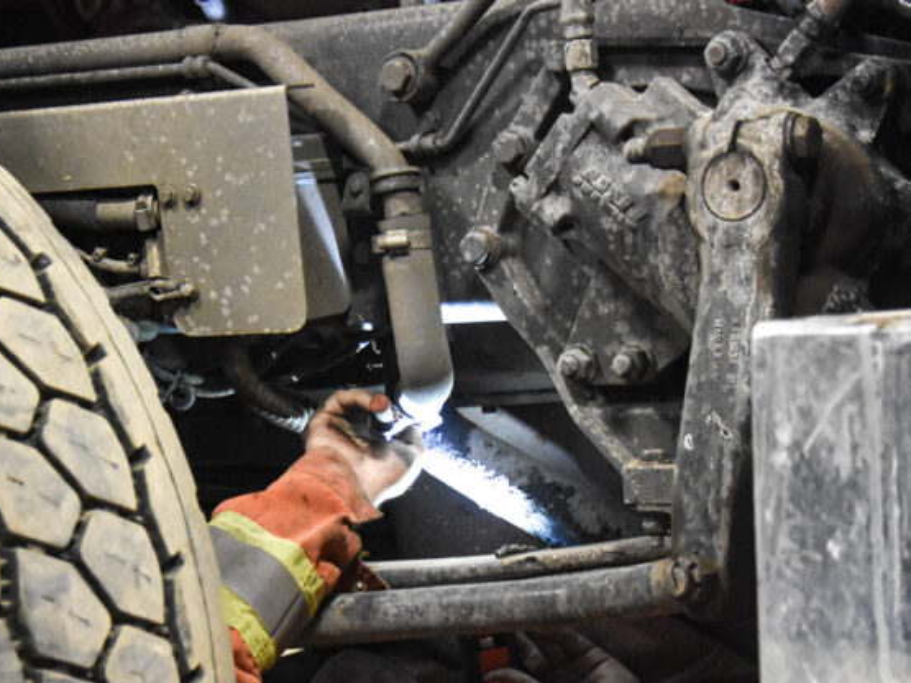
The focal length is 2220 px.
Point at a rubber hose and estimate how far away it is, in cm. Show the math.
Location: (265, 394)
Endpoints: (228, 362), (302, 430)
Apparent size = sqrt((302 - 228)^2 + (430 - 362)^2) = 100 px
Actual size: about 9.6 cm
Depth = focal length * actual size / apparent size = 2220 * 9.6 / 100 = 213.1 cm
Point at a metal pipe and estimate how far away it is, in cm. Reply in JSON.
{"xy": [332, 119], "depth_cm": 201.3}
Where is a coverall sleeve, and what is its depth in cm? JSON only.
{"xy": [270, 618], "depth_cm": 191.1}
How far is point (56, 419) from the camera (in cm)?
149.5
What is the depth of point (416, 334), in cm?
201.4
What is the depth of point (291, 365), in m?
2.21
